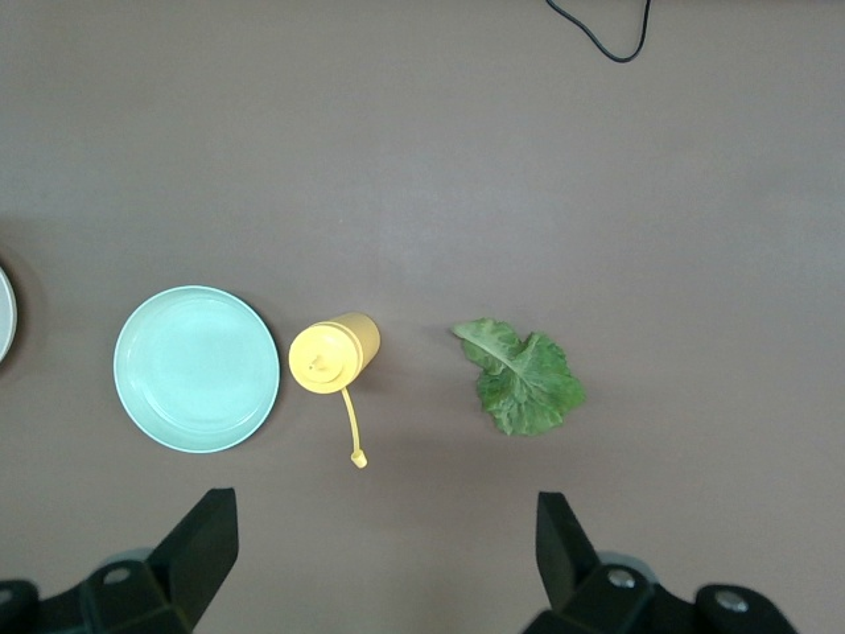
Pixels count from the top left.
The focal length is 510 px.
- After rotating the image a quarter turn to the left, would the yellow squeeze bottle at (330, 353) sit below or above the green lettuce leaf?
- below
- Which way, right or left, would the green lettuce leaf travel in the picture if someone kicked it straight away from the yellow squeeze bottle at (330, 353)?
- right
